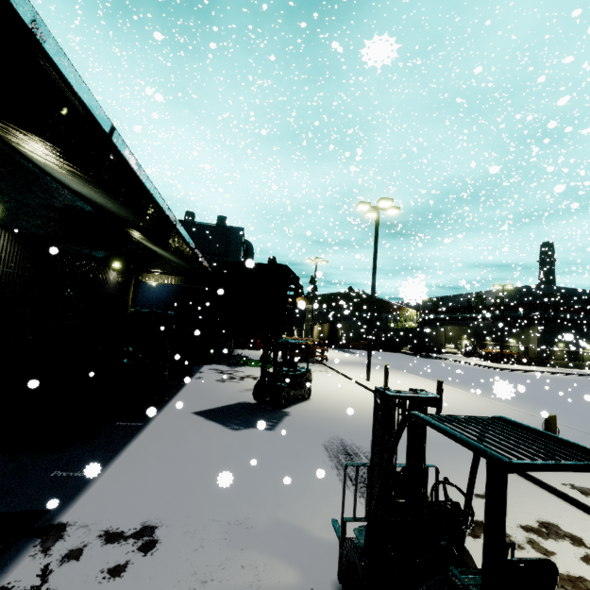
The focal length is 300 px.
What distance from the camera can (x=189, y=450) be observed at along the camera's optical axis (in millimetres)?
6351

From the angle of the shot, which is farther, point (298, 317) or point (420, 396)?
point (298, 317)

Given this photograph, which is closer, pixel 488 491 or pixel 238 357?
pixel 488 491

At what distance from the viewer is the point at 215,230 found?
23768 mm

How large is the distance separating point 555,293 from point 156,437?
5174 cm

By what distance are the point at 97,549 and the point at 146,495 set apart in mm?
1150

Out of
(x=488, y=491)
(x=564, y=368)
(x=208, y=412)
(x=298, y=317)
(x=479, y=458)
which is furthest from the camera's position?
(x=564, y=368)

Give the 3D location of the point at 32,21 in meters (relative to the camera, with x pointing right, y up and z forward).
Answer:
(-2.50, 2.60, 2.86)

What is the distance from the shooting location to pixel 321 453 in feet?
22.3

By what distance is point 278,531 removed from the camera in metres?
4.09

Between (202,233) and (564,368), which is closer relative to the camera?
(202,233)

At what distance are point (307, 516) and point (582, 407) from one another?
60.6ft

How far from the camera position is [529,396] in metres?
17.3

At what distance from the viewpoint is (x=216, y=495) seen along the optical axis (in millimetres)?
4828

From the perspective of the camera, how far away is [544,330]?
40.8m

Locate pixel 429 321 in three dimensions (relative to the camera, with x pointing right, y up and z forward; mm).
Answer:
(28526, -5663, 64665)

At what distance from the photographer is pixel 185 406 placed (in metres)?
9.48

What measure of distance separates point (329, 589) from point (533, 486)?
17.4 ft

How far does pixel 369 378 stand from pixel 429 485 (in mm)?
10811

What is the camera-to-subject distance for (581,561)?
4051 mm

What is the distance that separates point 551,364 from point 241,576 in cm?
5129

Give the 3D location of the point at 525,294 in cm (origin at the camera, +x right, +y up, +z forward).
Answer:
(3243, 12, 4288)

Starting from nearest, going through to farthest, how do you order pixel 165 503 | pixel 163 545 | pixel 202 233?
pixel 163 545 → pixel 165 503 → pixel 202 233
